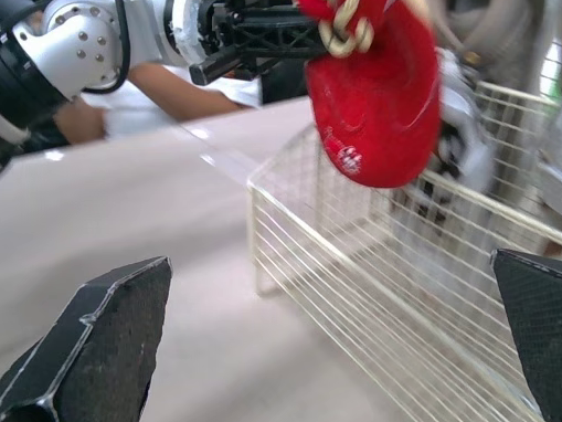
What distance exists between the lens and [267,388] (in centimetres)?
28.5

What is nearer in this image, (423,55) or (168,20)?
(423,55)

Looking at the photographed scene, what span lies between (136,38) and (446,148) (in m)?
0.223

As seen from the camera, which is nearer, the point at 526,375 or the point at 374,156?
the point at 526,375

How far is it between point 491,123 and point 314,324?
19.2 centimetres

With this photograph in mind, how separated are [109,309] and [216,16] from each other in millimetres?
233

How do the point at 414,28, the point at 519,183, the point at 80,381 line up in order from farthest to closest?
the point at 519,183, the point at 414,28, the point at 80,381

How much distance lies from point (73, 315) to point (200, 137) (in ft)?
2.008

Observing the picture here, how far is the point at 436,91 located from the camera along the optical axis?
200mm

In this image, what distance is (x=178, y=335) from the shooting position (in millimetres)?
324

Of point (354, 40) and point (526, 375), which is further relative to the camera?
point (354, 40)

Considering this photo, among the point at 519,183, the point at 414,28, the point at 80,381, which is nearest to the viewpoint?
the point at 80,381

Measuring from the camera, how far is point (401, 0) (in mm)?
185

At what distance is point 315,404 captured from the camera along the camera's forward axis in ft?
0.899

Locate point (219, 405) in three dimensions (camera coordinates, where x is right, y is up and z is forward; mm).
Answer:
(-40, -124, 273)

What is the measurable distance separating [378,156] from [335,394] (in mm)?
161

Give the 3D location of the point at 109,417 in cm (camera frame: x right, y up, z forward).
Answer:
(-2.8, -3.3, 6.9)

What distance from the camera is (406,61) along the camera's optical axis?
0.200 metres

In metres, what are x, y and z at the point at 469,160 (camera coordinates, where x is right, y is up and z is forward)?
(0.104, 0.028, 0.235)

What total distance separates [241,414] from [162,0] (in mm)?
274

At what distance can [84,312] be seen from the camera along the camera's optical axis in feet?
0.232

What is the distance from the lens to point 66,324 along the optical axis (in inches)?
2.69

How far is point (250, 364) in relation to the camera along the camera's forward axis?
0.989ft
